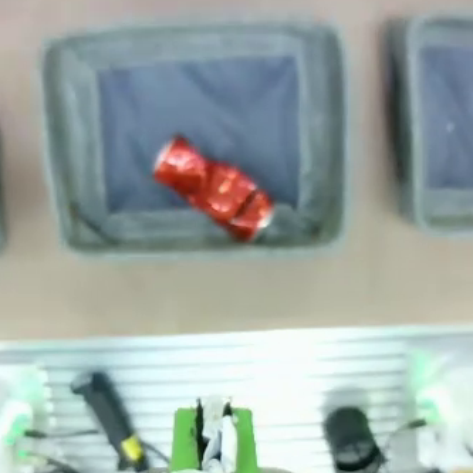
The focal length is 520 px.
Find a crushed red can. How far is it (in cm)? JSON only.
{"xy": [216, 189], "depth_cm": 50.2}
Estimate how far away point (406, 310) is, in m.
0.59
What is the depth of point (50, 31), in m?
0.49
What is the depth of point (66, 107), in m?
0.51
